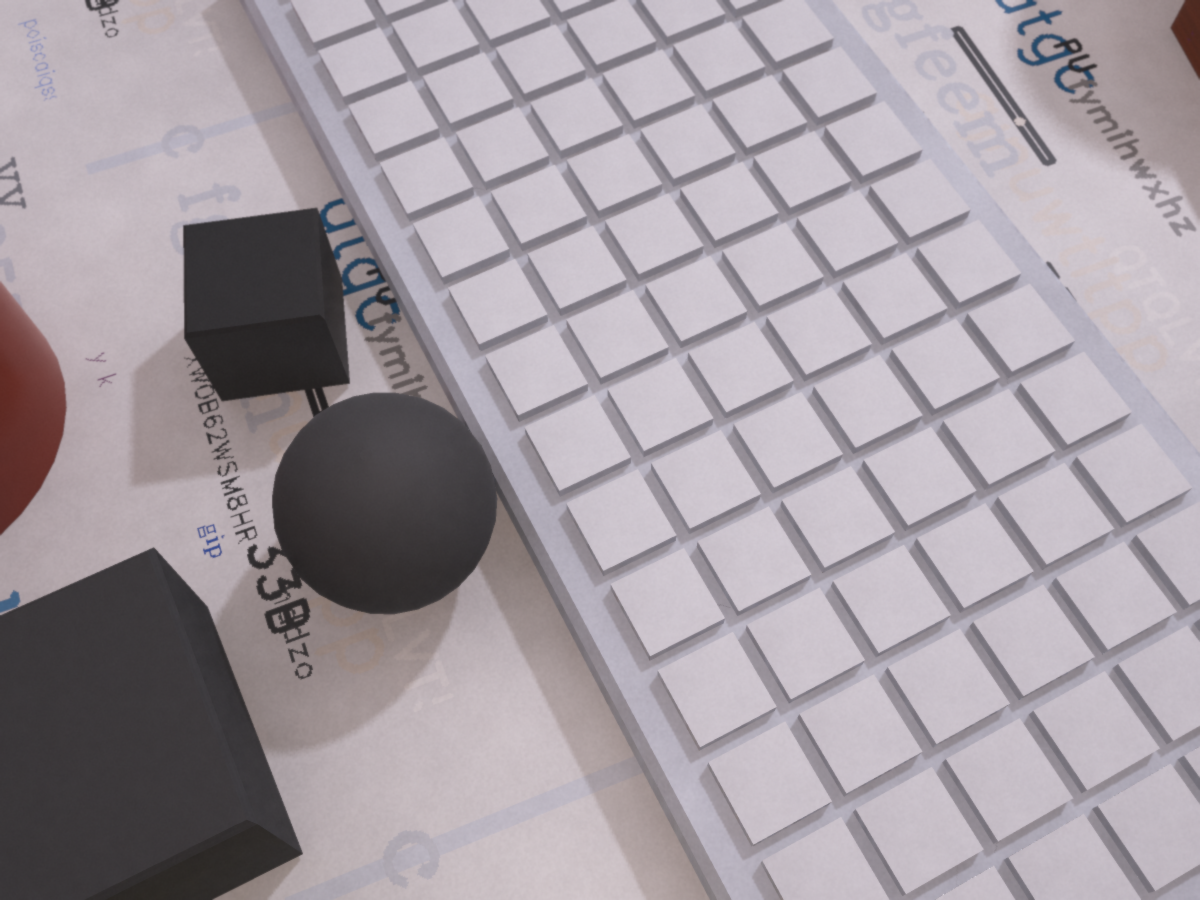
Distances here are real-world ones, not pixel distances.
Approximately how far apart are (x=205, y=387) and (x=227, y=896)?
0.358ft

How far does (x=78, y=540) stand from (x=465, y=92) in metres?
0.133

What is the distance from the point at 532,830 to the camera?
0.770 ft

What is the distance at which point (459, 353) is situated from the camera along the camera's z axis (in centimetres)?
26.4

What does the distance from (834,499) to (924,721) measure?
4.6 centimetres

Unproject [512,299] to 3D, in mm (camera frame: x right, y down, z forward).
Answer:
(-19, -32, 266)

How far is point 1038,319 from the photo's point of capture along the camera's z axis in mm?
263

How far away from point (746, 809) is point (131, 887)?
0.103m

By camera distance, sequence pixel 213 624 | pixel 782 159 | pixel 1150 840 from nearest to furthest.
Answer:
pixel 1150 840, pixel 213 624, pixel 782 159

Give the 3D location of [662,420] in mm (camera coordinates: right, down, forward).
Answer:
(13, -6, 253)

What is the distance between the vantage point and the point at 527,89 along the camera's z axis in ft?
0.958

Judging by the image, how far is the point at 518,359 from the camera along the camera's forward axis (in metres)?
0.260

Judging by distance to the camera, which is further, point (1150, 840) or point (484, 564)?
point (484, 564)

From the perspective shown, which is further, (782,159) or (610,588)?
(782,159)

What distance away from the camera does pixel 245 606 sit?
0.255 metres

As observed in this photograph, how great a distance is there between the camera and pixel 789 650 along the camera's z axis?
23.2cm

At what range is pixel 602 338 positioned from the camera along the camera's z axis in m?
0.262
